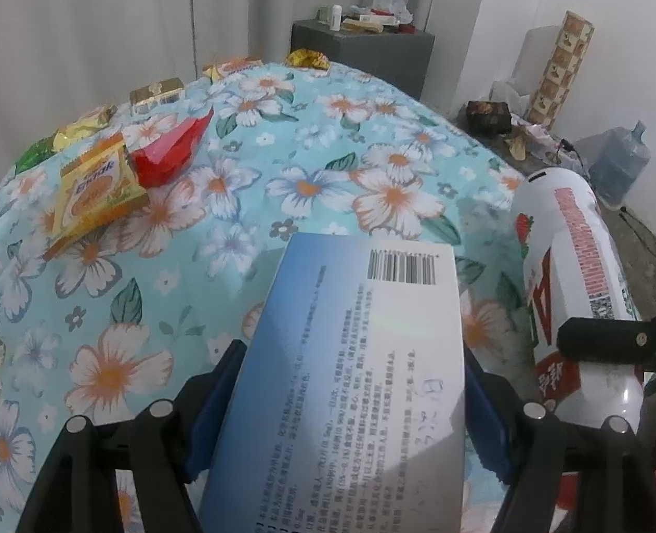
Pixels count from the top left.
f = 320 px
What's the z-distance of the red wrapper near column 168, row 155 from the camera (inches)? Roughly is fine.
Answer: 9 inches
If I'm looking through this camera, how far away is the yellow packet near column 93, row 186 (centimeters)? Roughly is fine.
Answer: 20 centimeters
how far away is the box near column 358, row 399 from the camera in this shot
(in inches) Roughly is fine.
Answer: 4 inches
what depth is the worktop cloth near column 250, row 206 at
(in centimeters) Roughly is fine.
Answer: 22 centimeters
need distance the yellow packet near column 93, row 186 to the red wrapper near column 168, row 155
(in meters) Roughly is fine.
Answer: 0.07 meters
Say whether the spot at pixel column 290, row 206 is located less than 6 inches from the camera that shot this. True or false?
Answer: false
